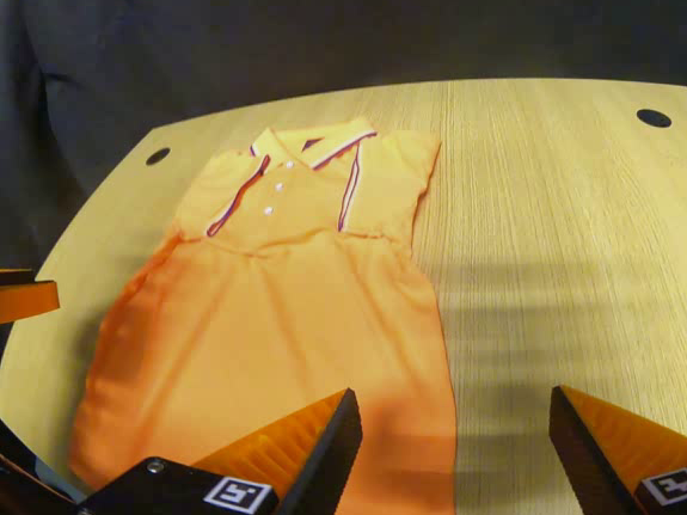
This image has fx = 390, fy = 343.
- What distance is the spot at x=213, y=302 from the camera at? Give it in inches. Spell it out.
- thirteen inches
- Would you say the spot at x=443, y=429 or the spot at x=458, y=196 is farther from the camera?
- the spot at x=458, y=196
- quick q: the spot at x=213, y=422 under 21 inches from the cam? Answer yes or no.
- yes
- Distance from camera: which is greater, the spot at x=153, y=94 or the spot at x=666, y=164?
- the spot at x=153, y=94
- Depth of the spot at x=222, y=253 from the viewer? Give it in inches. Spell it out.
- fifteen inches
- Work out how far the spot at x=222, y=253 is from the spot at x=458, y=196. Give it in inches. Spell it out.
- ten inches
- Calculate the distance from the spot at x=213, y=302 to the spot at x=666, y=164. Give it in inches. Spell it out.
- twenty inches
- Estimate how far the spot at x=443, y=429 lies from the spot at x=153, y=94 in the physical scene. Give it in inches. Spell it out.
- thirty-five inches
